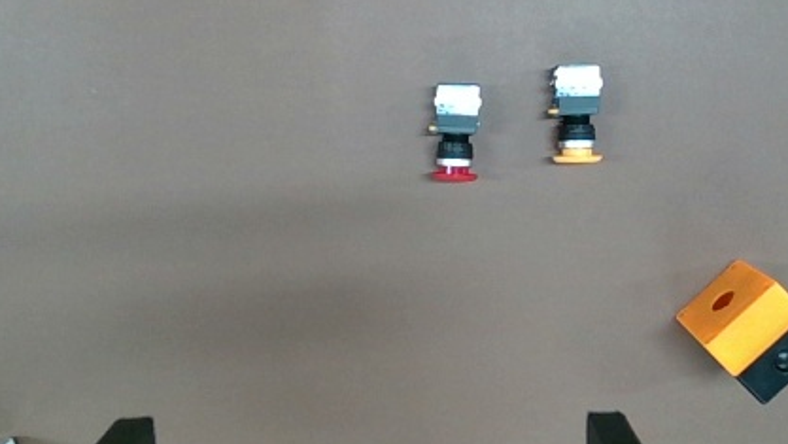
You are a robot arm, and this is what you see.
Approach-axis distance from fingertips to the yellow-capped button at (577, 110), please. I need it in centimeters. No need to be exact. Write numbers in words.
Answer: forty-one centimetres
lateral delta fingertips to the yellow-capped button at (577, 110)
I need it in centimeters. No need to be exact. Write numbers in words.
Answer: right: fourteen centimetres
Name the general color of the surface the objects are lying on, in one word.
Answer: Grey
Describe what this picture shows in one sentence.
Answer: Two push-button switches, one with a red cap and one with a yellow cap, lie on a plain grey-brown surface, with a yellow-orange and black box partly in view at the right edge.
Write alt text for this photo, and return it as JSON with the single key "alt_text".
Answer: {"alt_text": "Top-down view of a red-capped and a yellow-capped push-button switch on a plain surface, with a yellow-orange and black box at the right and dark gripper tips at the bottom edge."}
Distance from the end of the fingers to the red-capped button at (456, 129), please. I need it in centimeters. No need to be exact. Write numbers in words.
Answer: forty-two centimetres
